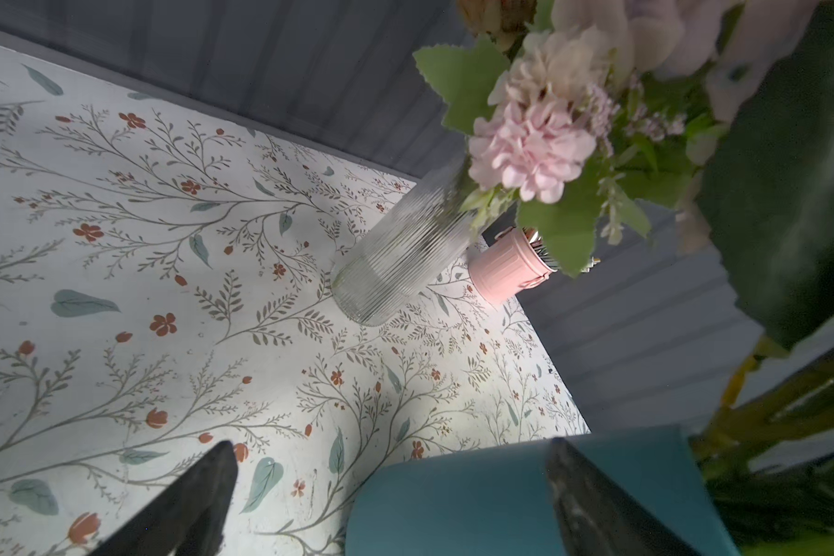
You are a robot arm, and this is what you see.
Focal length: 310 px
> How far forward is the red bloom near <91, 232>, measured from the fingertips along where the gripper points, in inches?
5.8 in
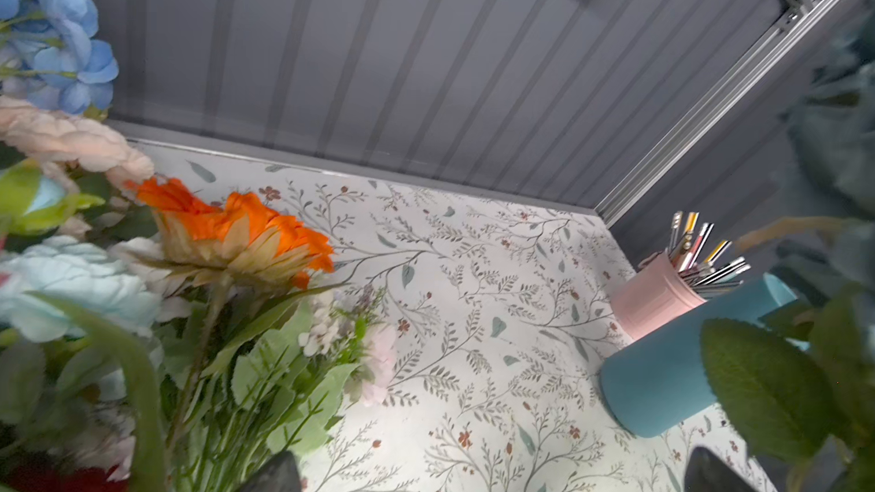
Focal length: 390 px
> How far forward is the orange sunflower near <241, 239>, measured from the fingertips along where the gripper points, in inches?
4.4 in
